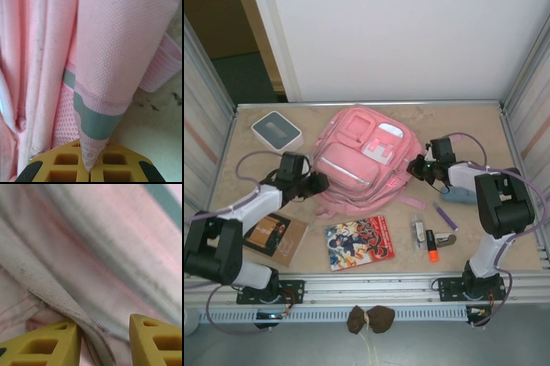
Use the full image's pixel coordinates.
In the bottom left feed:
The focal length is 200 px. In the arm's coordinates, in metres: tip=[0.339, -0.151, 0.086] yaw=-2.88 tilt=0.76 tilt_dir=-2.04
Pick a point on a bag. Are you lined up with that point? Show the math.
Bag: pixel (43, 283)
Spot straight below the gripper: (87, 316)
Gap right in the image ≈ -0.029 m
Gap up in the image ≈ 0.019 m
Image right, in the arm's axes = (cos(yaw), sin(yaw)) = (cos(-2.88), sin(-2.88)) = (-0.966, -0.259)
Image up, in the arm's axes = (-sin(yaw), cos(yaw)) = (0.259, -0.966)
Move = gap right * image right + gap up * image up = -0.029 * (-0.966, -0.259) + 0.019 * (0.259, -0.966) = (0.033, -0.011) m
Target = tip + move = (0.339, -0.151) + (0.033, -0.011) = (0.372, -0.162) m
Length of the move = sqrt(0.033^2 + (-0.011)^2) = 0.035 m
Lined up (within 0.02 m)? 0.035 >= 0.02, so no
